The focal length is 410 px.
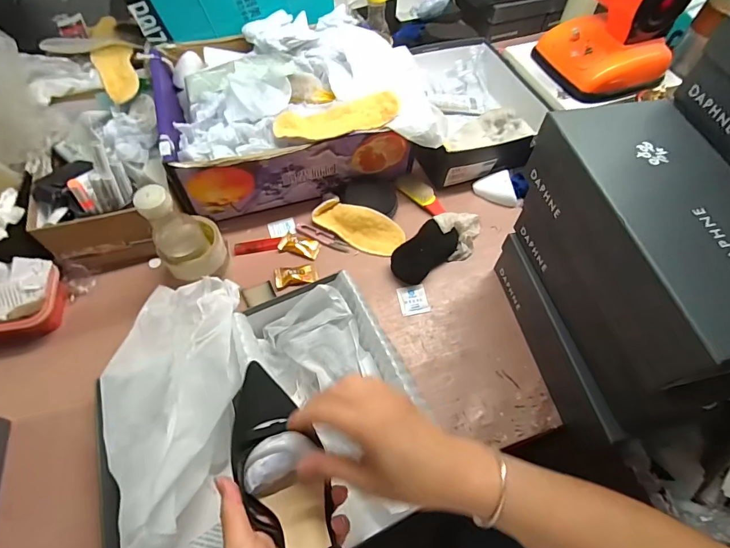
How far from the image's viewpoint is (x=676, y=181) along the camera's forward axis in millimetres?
407

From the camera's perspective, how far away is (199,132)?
0.643 m

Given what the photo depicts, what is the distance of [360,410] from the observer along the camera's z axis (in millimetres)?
312

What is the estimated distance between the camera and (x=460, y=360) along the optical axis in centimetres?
61.0

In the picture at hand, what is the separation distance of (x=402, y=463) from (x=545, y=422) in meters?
0.356

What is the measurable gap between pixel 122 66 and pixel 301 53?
0.312 meters

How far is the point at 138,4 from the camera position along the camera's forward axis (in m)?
0.668

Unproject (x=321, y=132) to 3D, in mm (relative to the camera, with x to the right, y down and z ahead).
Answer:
(-66, -219, 627)

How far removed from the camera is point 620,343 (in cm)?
42.1

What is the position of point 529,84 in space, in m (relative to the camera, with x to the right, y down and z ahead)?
(0.331, -0.380, 0.795)

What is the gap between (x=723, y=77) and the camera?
16.37 inches

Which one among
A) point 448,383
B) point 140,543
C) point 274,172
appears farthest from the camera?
point 274,172

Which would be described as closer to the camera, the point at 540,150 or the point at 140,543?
the point at 140,543

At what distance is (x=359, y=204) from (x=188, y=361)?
14.50 inches

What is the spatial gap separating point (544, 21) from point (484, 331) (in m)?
0.873

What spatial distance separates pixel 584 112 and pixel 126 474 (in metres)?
0.621

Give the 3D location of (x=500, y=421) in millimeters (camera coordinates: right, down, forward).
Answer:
(185, 200, 564)

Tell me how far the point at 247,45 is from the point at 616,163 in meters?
0.656

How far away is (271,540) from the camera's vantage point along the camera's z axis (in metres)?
0.338

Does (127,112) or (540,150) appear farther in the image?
(127,112)

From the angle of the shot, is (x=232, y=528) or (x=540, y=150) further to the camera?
(x=540, y=150)

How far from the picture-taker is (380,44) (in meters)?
0.680

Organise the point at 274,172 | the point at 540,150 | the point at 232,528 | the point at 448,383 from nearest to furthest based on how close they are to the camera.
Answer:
the point at 232,528 < the point at 540,150 < the point at 448,383 < the point at 274,172
